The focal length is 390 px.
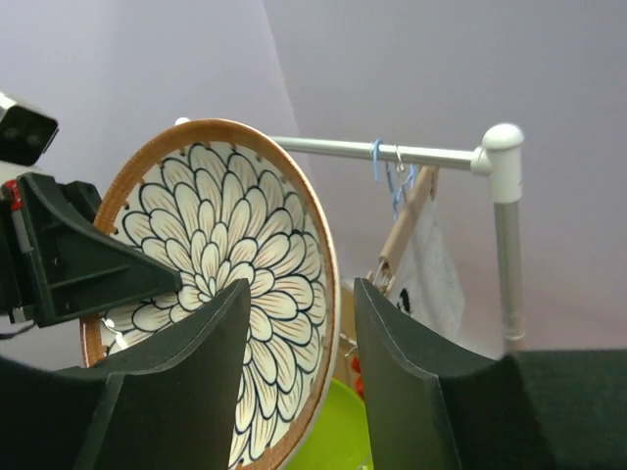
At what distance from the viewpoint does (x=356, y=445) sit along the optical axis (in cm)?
36.6

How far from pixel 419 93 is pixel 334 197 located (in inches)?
15.99

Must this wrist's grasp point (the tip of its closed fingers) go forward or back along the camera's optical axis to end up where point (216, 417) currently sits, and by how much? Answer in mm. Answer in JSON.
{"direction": "back", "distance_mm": 47}

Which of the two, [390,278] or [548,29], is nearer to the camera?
[390,278]

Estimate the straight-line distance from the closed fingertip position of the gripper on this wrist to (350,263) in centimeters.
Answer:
94.6

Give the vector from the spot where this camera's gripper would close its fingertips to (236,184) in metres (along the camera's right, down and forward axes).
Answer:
(-0.040, -0.050, 0.076)

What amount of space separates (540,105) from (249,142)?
43.0 cm

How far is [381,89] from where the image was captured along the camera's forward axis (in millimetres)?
675

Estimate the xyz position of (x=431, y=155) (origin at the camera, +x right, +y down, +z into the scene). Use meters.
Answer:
(0.108, -0.077, 0.360)

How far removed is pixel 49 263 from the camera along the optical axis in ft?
0.788

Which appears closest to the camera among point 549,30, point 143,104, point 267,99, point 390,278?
point 390,278

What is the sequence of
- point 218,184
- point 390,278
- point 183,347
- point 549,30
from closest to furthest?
point 183,347, point 218,184, point 390,278, point 549,30

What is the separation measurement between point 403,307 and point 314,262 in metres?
0.250

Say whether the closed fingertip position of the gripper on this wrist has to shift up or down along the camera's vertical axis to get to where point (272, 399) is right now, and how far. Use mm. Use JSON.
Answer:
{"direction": "down", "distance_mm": 65}

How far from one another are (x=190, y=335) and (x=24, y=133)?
0.262 meters

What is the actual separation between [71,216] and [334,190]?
75.4 cm

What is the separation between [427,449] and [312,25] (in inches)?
31.42

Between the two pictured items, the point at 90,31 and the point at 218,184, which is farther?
the point at 90,31

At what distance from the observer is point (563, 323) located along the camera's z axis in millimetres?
592

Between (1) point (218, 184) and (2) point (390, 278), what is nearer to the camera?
(1) point (218, 184)

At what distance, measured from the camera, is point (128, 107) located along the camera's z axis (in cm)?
71.2

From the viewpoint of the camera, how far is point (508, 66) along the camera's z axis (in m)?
0.481

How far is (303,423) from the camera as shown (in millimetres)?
165

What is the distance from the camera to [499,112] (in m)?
0.522

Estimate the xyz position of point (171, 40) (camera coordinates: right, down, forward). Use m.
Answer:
(-0.273, -0.372, 0.721)

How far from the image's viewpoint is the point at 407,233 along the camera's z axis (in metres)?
0.419

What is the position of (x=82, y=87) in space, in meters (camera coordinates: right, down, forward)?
(-0.407, -0.260, 0.663)
